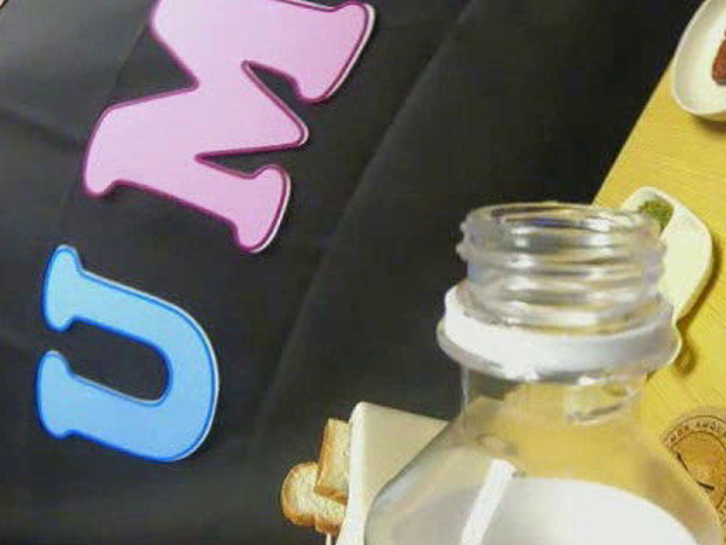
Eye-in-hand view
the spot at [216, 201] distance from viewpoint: 68.0 cm
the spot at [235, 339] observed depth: 71.4 cm
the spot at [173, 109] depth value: 66.2 cm
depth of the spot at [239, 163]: 66.7 cm
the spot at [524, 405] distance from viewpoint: 7.4 cm
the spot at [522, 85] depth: 62.2 cm
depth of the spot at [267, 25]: 63.2 cm
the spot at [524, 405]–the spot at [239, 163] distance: 64.2 cm
